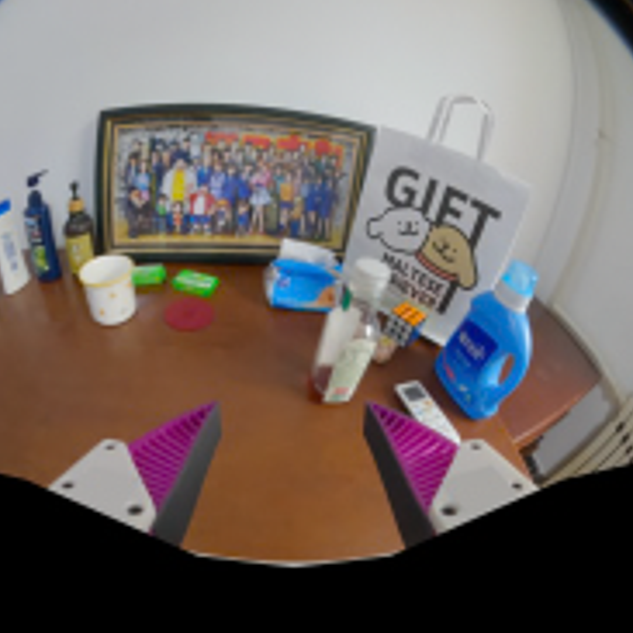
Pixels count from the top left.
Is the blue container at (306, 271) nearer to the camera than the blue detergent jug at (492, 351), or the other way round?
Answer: blue detergent jug
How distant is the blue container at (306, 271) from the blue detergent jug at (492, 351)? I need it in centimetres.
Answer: 34
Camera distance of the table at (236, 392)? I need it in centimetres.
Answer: 39
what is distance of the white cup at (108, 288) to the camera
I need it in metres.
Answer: 0.38
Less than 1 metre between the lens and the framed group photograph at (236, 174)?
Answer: Yes.
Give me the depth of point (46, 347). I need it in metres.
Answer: 0.34
